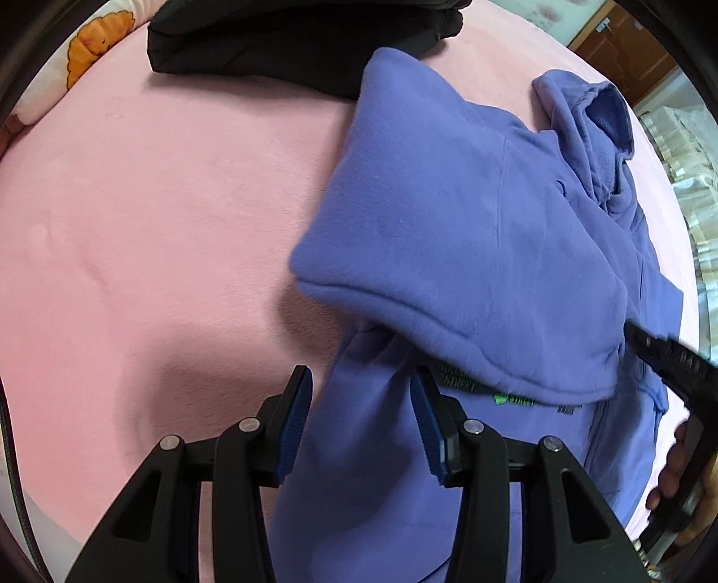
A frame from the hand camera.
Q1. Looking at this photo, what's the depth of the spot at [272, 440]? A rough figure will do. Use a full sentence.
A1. From the viewpoint of this photo, the spot at [272, 440] is 3 in away.

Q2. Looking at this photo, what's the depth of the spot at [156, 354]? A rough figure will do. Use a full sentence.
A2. From the viewpoint of this photo, the spot at [156, 354] is 5 in away.

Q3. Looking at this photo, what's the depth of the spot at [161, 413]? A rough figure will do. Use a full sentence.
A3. From the viewpoint of this photo, the spot at [161, 413] is 4 in away.

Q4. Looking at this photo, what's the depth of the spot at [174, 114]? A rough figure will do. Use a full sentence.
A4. From the viewpoint of this photo, the spot at [174, 114] is 6 in away.

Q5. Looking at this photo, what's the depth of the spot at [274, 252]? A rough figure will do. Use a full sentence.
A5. From the viewpoint of this photo, the spot at [274, 252] is 6 in away.

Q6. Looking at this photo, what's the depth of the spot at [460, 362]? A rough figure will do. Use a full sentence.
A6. From the viewpoint of this photo, the spot at [460, 362] is 4 in away.

